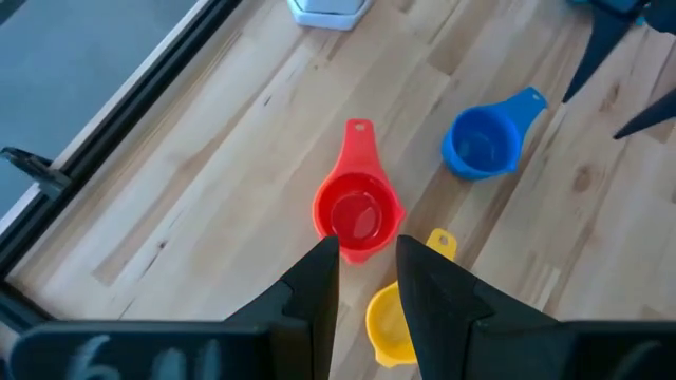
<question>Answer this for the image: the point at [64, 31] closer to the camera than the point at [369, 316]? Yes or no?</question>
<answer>No.</answer>
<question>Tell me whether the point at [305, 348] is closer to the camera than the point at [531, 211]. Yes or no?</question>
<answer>Yes.</answer>
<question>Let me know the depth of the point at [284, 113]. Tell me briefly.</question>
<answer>Approximately 402 millimetres.</answer>
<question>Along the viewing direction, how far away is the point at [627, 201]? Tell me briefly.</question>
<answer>The depth is 399 millimetres.</answer>
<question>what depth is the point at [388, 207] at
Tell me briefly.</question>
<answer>Roughly 350 millimetres from the viewpoint.</answer>
